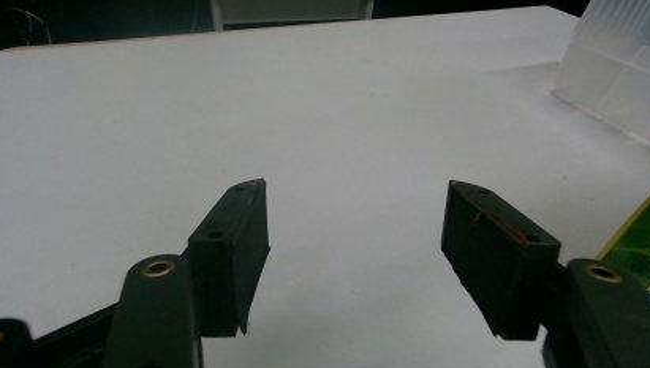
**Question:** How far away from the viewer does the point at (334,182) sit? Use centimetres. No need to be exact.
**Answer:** ~22cm

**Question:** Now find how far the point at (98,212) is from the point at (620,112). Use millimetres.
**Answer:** ~398mm

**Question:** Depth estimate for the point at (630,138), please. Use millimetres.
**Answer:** ~291mm

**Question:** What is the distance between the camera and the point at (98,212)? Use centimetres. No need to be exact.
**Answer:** ~19cm

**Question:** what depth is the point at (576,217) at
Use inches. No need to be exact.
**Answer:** ~9in

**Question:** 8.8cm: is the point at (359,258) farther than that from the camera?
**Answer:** yes

